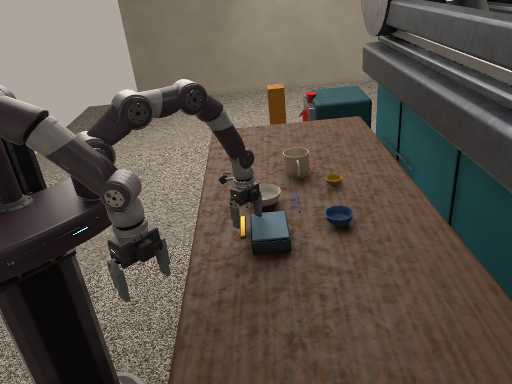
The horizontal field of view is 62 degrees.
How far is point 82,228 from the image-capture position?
1.065 m

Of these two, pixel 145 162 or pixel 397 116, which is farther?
pixel 145 162

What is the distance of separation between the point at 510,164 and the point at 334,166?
2.294 ft

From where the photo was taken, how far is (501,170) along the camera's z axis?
157.6 cm

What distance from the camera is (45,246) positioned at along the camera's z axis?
1.005 metres

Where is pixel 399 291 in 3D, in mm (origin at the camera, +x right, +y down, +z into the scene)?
(400, 277, 1193)

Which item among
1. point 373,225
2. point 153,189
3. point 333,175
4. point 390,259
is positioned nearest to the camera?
point 390,259

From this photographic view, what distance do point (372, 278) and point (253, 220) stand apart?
17.66 inches

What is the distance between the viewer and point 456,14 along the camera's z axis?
74.38 inches

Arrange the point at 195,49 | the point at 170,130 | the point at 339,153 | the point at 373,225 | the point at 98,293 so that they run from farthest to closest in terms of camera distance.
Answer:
the point at 195,49
the point at 170,130
the point at 98,293
the point at 339,153
the point at 373,225

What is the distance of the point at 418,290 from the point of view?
1189 millimetres

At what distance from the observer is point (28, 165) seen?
1.175 metres

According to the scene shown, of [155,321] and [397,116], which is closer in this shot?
[155,321]

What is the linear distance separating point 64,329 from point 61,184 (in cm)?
49.3

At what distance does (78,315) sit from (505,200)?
1.676 meters

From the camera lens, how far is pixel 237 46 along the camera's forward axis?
6.190 m

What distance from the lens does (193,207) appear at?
340.7 cm

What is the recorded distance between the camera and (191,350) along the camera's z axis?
107.3 cm

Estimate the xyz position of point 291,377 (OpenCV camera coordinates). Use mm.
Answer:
(81, 423, 976)

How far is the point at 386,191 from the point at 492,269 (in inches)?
26.02

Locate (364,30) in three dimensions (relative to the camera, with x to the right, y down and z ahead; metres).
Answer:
(1.556, -2.316, 6.145)

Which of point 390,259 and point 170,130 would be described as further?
point 170,130

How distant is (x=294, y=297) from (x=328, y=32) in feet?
18.519
